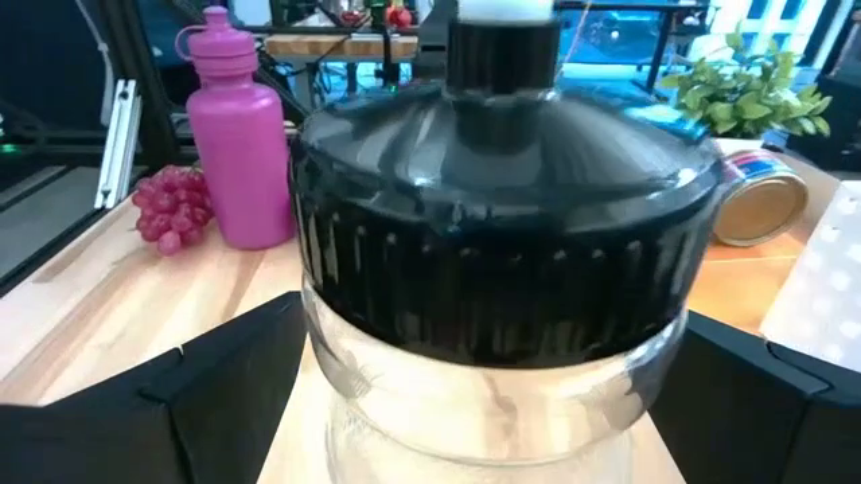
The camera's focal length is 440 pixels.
Copying the photo's arrangement of the pink bottle at (234, 106) and the black lid onto a shelf, which side would the black lid occupy, right or left?
Right.
In a mirrored copy of this image, which would be further left, the pink bottle at (234, 106) or the black lid?
The black lid.
Does the pink bottle at (234, 106) fail to be farther from the lens than the black lid?
No.
